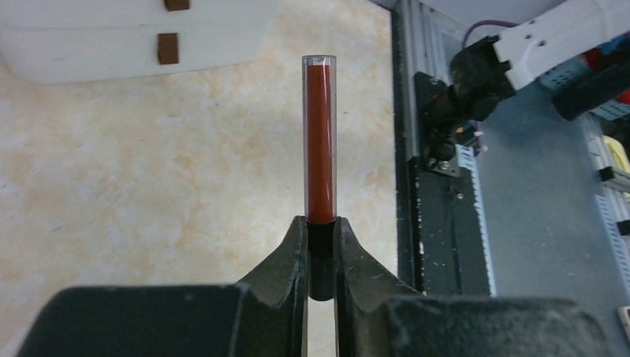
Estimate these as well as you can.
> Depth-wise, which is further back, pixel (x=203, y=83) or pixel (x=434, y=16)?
pixel (x=434, y=16)
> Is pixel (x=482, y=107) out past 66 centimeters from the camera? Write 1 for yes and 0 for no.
0
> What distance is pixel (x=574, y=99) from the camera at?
approximately 74.5 centimeters
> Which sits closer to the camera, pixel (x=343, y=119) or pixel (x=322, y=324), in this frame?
pixel (x=322, y=324)
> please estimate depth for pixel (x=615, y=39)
approximately 64.1 centimeters
